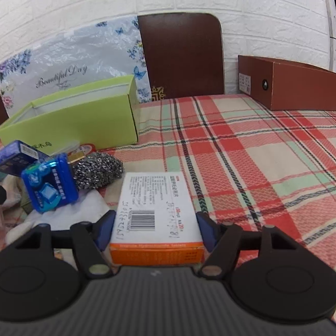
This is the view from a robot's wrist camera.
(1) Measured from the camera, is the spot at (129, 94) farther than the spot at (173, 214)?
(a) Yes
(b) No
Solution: (a) Yes
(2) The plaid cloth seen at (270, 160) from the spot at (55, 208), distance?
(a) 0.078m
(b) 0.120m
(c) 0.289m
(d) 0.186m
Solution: (c) 0.289m
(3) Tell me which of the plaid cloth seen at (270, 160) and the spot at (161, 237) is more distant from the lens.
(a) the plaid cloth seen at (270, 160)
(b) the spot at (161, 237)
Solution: (a) the plaid cloth seen at (270, 160)
